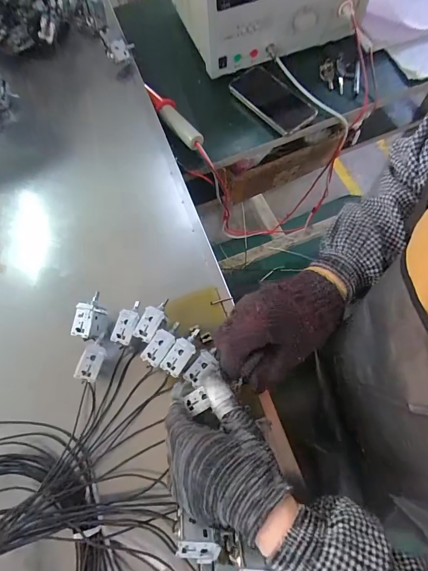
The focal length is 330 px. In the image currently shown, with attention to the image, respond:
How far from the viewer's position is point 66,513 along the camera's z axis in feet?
1.149

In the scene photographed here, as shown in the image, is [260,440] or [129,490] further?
[129,490]

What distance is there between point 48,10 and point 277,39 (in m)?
0.412

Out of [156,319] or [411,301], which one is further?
[156,319]

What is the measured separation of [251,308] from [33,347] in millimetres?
495

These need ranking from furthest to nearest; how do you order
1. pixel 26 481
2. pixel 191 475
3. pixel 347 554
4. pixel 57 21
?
pixel 57 21 > pixel 26 481 > pixel 191 475 > pixel 347 554

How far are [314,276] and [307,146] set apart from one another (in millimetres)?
436

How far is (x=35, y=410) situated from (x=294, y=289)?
0.518 m

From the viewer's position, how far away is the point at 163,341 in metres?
0.371

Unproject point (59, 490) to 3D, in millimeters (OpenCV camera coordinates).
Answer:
(-167, 221, 361)

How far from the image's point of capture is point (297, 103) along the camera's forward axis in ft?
2.041

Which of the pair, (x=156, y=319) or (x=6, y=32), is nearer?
(x=156, y=319)

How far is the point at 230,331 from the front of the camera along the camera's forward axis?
1.093 feet

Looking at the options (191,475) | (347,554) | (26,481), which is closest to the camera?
(347,554)

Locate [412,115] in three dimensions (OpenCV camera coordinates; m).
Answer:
(0.492, -0.423, 0.830)

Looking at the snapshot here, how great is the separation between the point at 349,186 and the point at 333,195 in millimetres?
67

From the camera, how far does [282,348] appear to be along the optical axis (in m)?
0.327

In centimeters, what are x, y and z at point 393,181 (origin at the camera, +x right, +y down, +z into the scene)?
(20.2, -11.7, 37.6)

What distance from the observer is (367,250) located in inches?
13.54

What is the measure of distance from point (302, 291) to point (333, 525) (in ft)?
0.654

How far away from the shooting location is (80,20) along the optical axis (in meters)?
0.636

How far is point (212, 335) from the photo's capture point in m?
0.421

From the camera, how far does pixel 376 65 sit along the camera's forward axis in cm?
63.6
